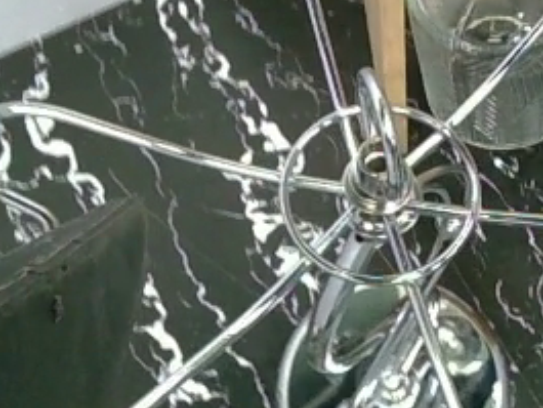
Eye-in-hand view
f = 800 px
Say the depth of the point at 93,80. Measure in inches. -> It's 25.6 inches away.
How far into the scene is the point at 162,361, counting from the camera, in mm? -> Around 554 millimetres.
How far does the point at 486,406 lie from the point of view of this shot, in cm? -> Roughly 49.0 centimetres.
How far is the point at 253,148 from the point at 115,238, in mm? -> Somewhere around 470 millimetres.
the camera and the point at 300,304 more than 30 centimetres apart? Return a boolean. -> true
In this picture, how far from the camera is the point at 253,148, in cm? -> I'd say 60.5 centimetres.
